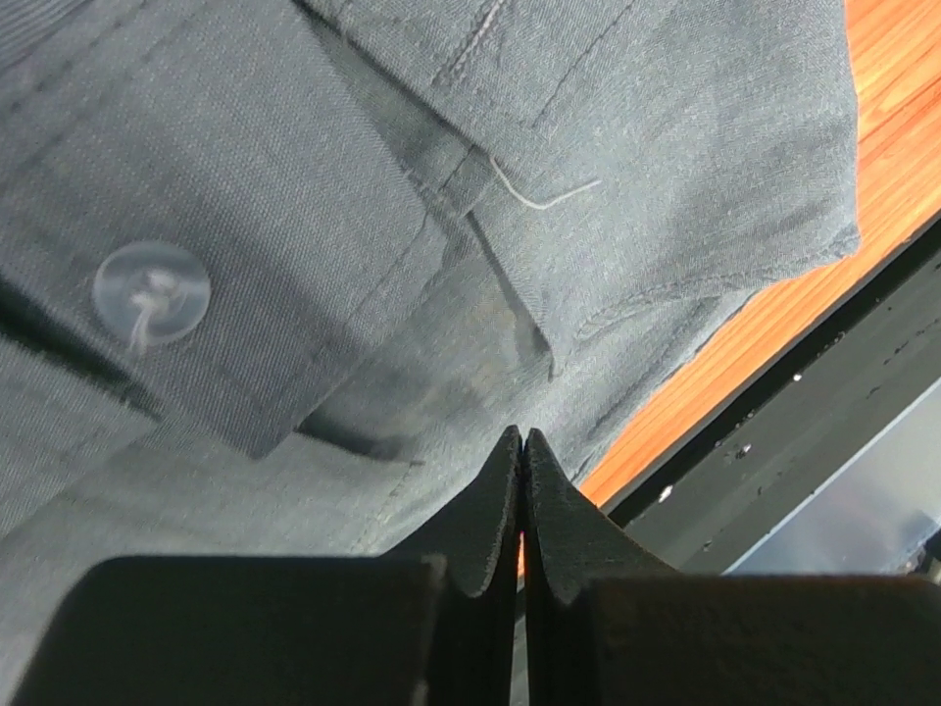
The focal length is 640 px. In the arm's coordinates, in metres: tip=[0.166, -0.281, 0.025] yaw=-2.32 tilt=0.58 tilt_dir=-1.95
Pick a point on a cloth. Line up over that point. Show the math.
Cloth: pixel (274, 135)
Spot straight below the gripper: (497, 410)
Error right in the picture ≈ -0.039 m
Error up in the picture ≈ 0.080 m
Picture right, in the arm's axes = (cos(yaw), sin(yaw)) = (cos(-2.32), sin(-2.32)) = (-0.681, -0.732)
Picture up, in the arm's axes = (-sin(yaw), cos(yaw)) = (0.732, -0.681)
Move = error right × picture right + error up × picture up = -0.039 × (-0.681, -0.732) + 0.080 × (0.732, -0.681) = (0.085, -0.026) m
Target = tip + move = (0.166, -0.281) + (0.085, -0.026) = (0.251, -0.307) m
Length of the move = √(0.085² + (-0.026)²) = 0.089 m
Already lined up (within 0.02 m)? 0.089 ≥ 0.02, so no
